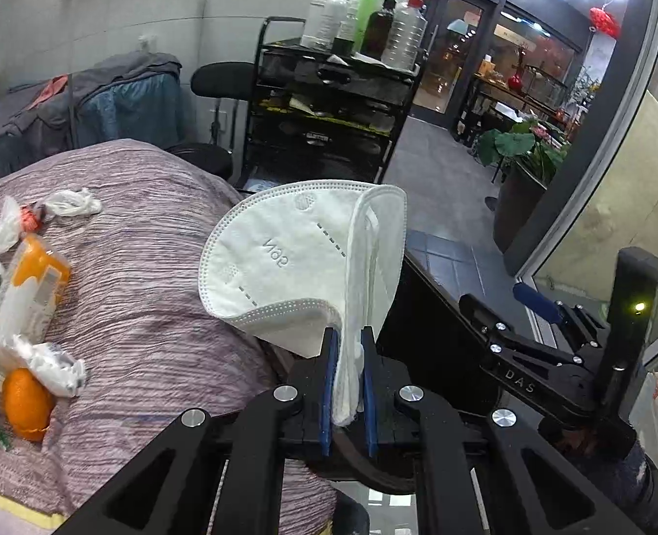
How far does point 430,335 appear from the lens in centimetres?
35.9

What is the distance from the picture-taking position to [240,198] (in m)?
0.446

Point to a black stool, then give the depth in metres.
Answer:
(222, 85), 0.793 metres

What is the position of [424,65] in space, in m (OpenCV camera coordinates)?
(0.183, -0.404, 0.478)

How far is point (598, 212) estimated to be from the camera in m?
0.987

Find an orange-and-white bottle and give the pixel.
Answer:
(31,285)

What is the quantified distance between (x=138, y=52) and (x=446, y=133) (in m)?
3.753

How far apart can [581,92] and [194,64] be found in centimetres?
451.1

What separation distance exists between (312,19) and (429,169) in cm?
208.8

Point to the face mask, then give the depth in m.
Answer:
(300,270), 0.123 m

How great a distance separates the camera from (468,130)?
10.845ft

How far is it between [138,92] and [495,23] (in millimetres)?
4194

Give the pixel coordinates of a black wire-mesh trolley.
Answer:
(329, 114)

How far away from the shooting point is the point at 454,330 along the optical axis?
1.069 feet

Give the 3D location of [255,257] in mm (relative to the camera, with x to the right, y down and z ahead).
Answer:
(-32, -4, 128)

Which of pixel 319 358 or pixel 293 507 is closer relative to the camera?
pixel 319 358

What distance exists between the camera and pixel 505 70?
9.392 ft

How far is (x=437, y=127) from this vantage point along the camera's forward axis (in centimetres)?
363.9

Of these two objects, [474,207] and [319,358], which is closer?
[319,358]

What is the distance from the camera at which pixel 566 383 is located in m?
0.117

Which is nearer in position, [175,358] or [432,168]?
[175,358]
